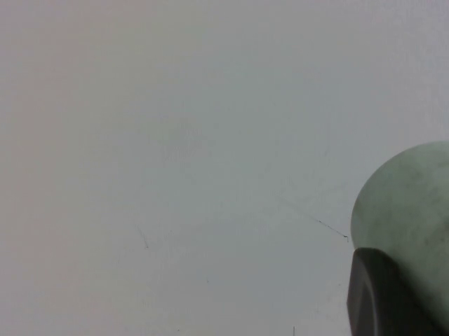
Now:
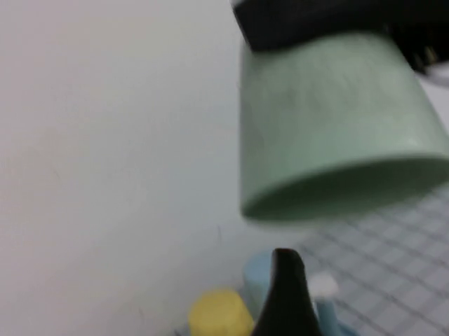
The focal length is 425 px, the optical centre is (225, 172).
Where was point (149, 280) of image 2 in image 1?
out of view
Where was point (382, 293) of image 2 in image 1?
out of view
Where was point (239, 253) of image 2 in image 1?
out of view
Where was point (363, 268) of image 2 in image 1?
out of view
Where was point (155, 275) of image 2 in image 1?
out of view
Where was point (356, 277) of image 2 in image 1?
out of view
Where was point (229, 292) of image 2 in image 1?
out of view
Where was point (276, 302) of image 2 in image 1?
on the gripper
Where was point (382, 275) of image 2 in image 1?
out of view
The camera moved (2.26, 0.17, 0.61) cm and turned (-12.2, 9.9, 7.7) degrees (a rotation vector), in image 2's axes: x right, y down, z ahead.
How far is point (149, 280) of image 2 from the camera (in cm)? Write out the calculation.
Match in image 1: out of view, so can't triangulate
Depth by eye ≈ 58.5 cm
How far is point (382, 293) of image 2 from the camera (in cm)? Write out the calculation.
Match in image 1: out of view, so can't triangulate
Depth by eye ≈ 57.9 cm
